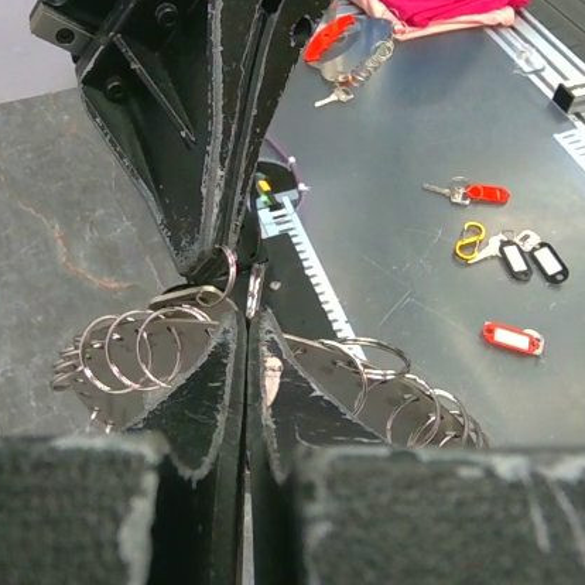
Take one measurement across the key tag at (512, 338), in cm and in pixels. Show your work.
Actual size ≈ 5.4 cm
Endpoints: (482, 333), (543, 345)
Size in the image = √((543 − 482)² + (345 − 333)²) = 62 px
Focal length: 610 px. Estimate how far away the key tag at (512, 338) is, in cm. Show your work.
Depth = focal length × actual size ÷ size in the image = 610 × 5.4 ÷ 62 = 53.1 cm
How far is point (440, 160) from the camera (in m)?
0.71
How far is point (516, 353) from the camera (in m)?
0.55
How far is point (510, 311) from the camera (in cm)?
57.9
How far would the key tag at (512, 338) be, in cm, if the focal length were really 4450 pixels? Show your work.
Depth = focal length × actual size ÷ size in the image = 4450 × 5.4 ÷ 62 = 387.6 cm
